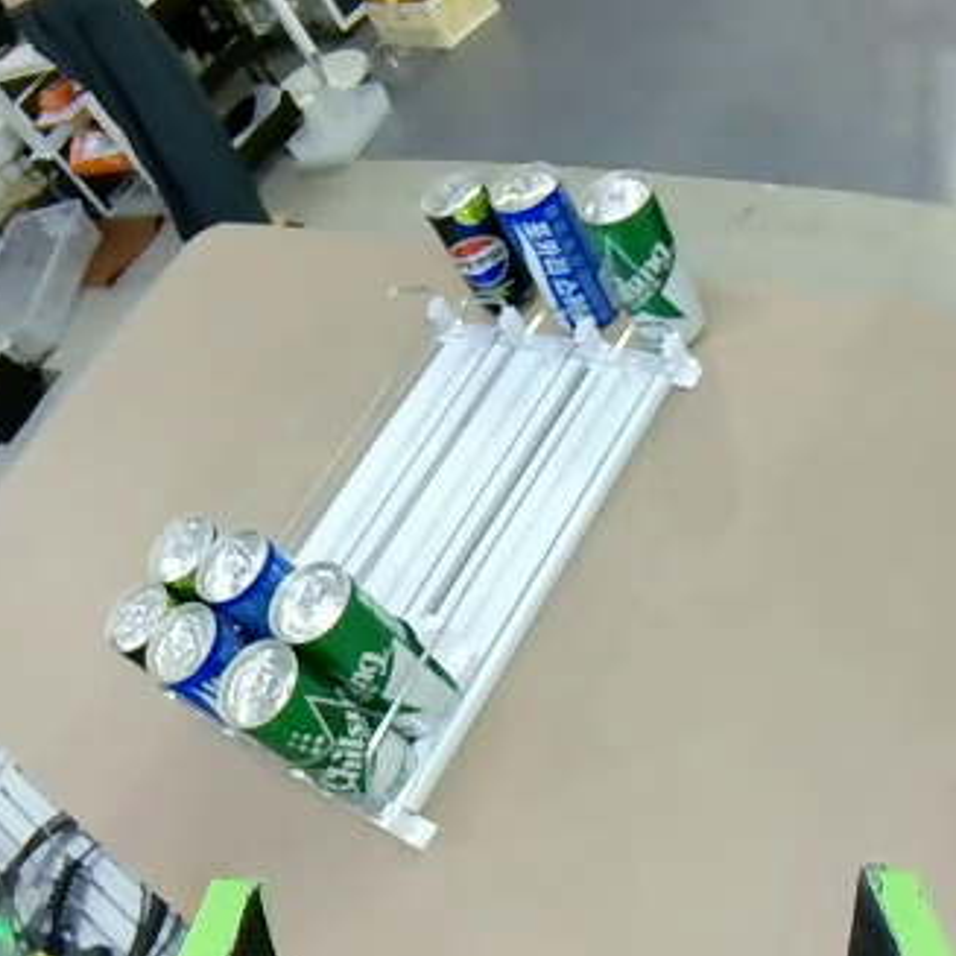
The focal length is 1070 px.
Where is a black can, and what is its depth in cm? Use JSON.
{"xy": [457, 206], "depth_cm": 76.5}
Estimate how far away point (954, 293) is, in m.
1.854
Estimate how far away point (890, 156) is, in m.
2.114
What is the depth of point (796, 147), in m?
2.235
